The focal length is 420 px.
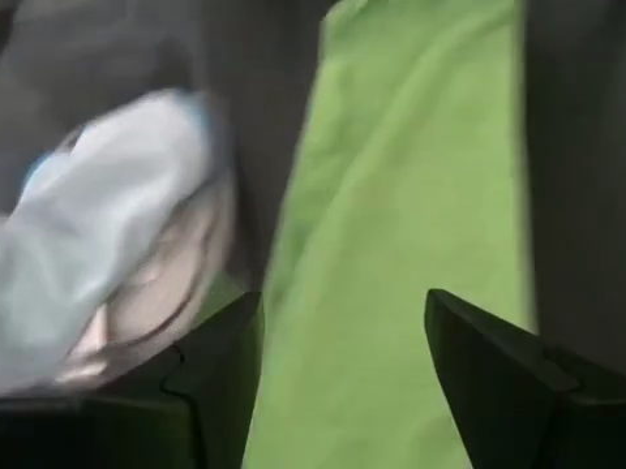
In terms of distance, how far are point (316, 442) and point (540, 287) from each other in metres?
0.145

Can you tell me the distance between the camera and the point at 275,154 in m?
0.305

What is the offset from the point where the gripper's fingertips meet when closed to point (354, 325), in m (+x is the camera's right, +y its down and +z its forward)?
(0.014, 0.030, 0.125)

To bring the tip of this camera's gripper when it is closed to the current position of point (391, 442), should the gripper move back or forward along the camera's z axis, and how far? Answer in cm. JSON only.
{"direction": "forward", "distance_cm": 9.2}

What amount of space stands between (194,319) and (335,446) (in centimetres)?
10.1

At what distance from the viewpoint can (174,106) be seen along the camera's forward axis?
0.251m

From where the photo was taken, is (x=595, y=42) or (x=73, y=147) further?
(x=595, y=42)

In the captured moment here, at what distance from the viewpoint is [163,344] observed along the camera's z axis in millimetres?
222

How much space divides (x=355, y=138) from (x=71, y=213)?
0.189m

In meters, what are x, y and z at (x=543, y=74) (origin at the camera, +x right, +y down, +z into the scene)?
(0.167, -0.116, 0.308)

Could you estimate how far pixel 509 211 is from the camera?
25.5cm

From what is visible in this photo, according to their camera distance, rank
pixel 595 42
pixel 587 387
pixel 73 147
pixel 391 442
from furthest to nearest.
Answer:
pixel 595 42 > pixel 73 147 > pixel 391 442 > pixel 587 387

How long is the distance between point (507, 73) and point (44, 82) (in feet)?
1.321

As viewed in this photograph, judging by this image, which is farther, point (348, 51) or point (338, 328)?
point (348, 51)

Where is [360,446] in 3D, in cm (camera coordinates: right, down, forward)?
(2.3, 10.3, 20.3)

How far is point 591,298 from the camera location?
222mm

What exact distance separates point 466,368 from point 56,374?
193 millimetres

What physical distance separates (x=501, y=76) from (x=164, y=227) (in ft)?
0.831

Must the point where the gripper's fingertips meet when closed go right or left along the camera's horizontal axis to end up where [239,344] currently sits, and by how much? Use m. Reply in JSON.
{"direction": "left", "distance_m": 0.023}

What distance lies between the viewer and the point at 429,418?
204 mm

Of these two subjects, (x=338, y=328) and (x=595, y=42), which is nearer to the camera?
(x=338, y=328)

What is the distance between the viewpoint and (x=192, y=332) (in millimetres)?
79

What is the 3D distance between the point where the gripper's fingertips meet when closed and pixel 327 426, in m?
0.126

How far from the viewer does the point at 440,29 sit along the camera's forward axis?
33.0 cm

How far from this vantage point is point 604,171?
0.856 feet

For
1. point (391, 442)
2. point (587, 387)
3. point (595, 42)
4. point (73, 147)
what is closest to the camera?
point (587, 387)

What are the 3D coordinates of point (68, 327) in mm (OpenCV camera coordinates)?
(-120, 46, 203)
